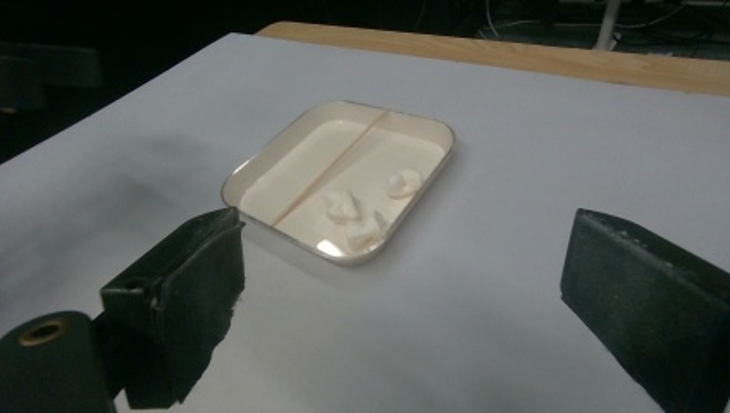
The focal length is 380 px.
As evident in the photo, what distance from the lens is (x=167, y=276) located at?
6.1 cm

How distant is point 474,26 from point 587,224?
6.067 feet

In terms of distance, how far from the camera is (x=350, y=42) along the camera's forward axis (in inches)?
21.20

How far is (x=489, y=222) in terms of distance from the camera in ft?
0.81

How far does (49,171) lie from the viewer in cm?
40.7

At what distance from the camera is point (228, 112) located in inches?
16.58

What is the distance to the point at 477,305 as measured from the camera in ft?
0.69

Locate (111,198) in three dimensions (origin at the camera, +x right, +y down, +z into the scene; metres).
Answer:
(-0.238, -0.007, 0.348)

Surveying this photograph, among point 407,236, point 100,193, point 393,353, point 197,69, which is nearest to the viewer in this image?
point 393,353

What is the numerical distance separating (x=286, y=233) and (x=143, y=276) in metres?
0.21

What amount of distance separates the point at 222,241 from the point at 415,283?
6.56 inches

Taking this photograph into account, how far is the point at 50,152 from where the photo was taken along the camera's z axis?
0.44 metres

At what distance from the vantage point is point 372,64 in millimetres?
436

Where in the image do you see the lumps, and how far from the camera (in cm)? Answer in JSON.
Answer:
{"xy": [345, 207], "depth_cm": 27.0}

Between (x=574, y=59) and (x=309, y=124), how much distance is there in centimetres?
29.3

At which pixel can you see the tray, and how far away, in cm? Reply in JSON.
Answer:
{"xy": [284, 181], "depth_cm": 31.5}

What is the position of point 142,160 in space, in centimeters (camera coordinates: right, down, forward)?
(-23.0, -4.7, 38.4)

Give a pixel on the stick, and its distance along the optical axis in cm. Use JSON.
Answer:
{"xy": [329, 169], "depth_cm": 31.4}

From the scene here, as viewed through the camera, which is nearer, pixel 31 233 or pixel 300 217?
pixel 300 217

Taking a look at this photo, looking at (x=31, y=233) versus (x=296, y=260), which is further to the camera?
(x=31, y=233)
